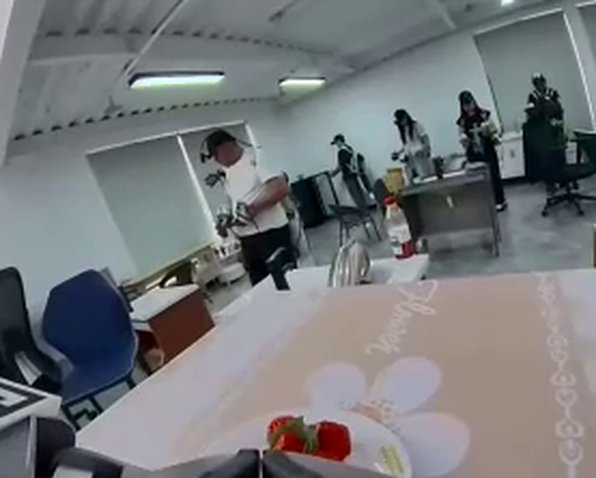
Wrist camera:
1. How far apart are point 117,293 and the plate at 388,448 in real space, point to point? Round it.
Approximately 1.5 m.
2. What's the distance from my viewpoint to the plate at 388,448? Round it.
Approximately 0.2 m.
3. Please report the distance between the lens and point 22,229. Round it.
Approximately 3.0 m.
4. How far back from point 149,315 is point 261,44 along the optical axis? Round it.
Approximately 2.1 m.
5. What is the distance between the camera and point 437,229? Round it.
Approximately 3.2 m.
6. Need depth of point 3,371 from the camera. Round it.
Approximately 1.0 m.
7. Which one's further back, point 117,293 or point 272,115?
Point 272,115.
